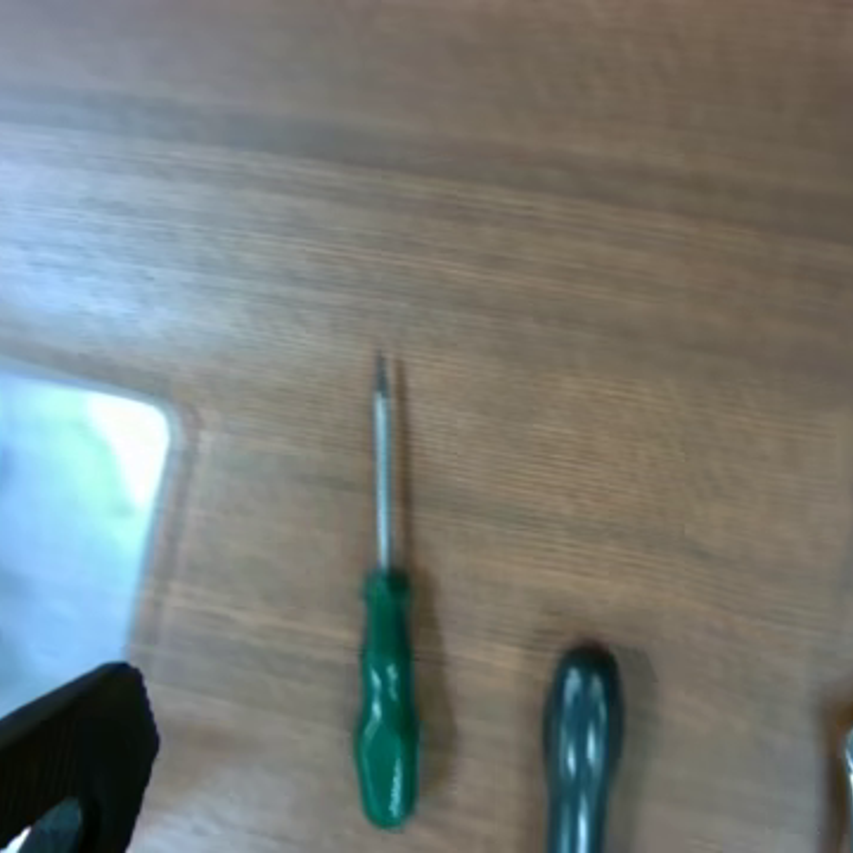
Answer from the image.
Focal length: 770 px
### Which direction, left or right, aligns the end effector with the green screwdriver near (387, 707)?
left

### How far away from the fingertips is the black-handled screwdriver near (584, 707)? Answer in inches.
around 4.9 inches

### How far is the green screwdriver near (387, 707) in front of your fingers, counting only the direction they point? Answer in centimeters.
around 9.3 centimeters

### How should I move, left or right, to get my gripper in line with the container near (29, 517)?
left

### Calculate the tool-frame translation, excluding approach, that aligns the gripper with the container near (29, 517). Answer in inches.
left 6.3 inches, down 2.3 inches

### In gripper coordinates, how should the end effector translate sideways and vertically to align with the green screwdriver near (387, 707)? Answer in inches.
left 1.6 inches, down 3.7 inches

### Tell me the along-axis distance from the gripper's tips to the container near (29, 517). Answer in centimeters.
around 13.6 centimeters

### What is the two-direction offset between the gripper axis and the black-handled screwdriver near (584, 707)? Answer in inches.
right 0.6 inches, down 3.4 inches

